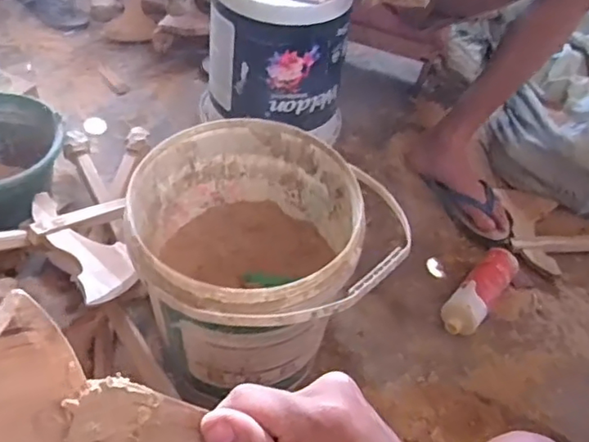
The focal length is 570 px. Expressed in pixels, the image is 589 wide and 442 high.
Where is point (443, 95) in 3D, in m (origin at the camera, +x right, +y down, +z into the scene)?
(0.381, -0.320, 1.463)

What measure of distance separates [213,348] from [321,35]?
1.962ft

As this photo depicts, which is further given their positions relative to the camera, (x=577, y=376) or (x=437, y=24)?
(x=437, y=24)

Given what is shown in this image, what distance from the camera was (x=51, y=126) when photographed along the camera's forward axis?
3.282 ft

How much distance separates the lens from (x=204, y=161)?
32.61 inches

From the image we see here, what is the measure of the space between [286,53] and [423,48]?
40.5 centimetres

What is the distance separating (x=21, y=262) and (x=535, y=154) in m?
1.031

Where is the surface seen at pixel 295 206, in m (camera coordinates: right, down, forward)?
(0.002, -0.022, 0.900)

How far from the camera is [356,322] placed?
101.8 cm

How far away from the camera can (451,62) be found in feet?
4.748

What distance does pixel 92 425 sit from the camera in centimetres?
23.5

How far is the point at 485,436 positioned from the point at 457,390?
79 mm

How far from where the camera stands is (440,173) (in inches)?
48.01

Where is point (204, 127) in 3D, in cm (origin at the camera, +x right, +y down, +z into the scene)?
(-12.7, -13.2, 80.7)

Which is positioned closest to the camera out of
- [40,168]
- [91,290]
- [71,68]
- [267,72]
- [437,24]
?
[91,290]

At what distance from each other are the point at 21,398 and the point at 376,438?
16.1cm

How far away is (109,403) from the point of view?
0.241 metres

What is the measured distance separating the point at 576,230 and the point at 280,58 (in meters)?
0.706

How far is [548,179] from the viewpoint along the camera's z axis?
121.2 cm

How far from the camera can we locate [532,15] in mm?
1046

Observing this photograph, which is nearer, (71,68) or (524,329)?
(524,329)

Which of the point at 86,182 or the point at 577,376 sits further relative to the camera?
the point at 86,182

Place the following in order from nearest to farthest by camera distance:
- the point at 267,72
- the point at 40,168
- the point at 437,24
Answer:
the point at 40,168, the point at 267,72, the point at 437,24
